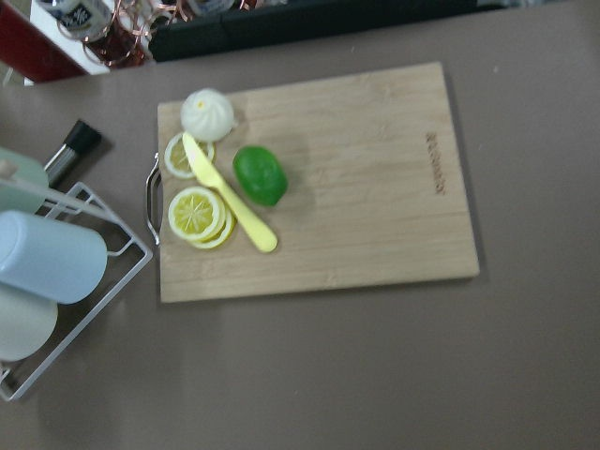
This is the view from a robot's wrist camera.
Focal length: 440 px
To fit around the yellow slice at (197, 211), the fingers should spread 6.3 centimetres.
